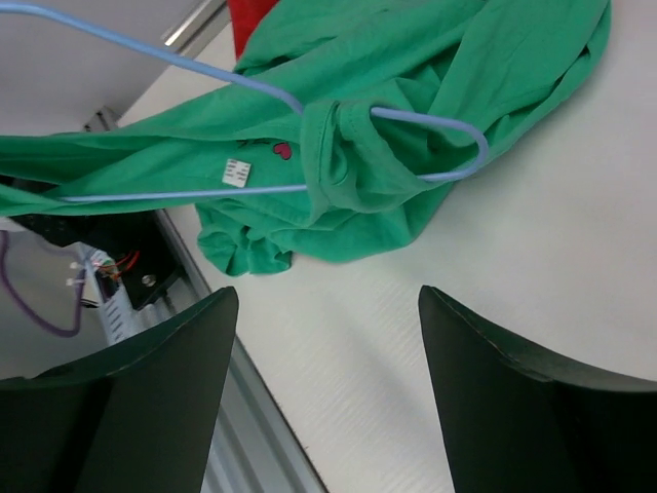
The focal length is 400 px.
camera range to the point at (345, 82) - 28 cm.
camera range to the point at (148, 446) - 8 cm.
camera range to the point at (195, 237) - 43 cm.
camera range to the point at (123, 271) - 44 cm.
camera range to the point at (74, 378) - 7 cm.
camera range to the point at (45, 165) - 27 cm.
